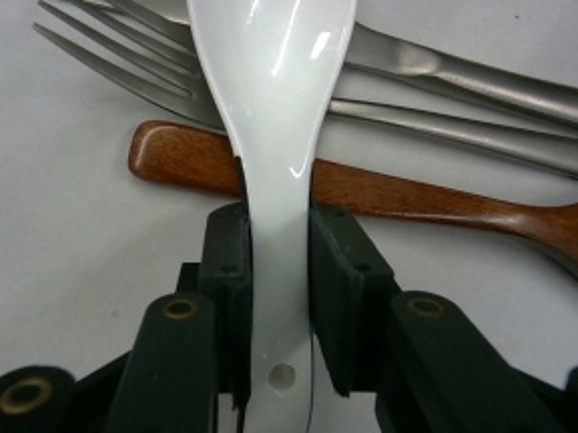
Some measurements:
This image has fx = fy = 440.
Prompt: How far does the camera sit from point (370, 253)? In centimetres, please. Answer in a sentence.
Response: The distance from the camera to point (370, 253) is 7.8 centimetres.

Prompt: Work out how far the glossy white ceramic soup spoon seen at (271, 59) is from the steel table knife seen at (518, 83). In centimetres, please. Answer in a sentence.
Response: Between the glossy white ceramic soup spoon seen at (271, 59) and the steel table knife seen at (518, 83), the distance is 8.1 centimetres.

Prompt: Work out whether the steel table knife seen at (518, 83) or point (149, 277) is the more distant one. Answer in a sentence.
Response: Comparing the steel table knife seen at (518, 83) with point (149, 277), the object at greater depth is the steel table knife seen at (518, 83).

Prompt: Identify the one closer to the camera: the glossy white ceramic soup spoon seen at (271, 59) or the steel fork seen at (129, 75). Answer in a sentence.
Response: Looking at the glossy white ceramic soup spoon seen at (271, 59) and the steel fork seen at (129, 75), the camera sits closer to the glossy white ceramic soup spoon.

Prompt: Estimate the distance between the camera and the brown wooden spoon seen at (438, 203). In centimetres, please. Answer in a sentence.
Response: The range from the camera to the brown wooden spoon seen at (438, 203) is 11.3 centimetres.

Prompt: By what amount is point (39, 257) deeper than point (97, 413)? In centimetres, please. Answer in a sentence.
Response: Along the viewing axis, point (39, 257) lies beyond point (97, 413) by 4.1 centimetres.

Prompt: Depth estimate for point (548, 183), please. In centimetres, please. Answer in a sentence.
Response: The image puts point (548, 183) at a depth of 13.1 centimetres.

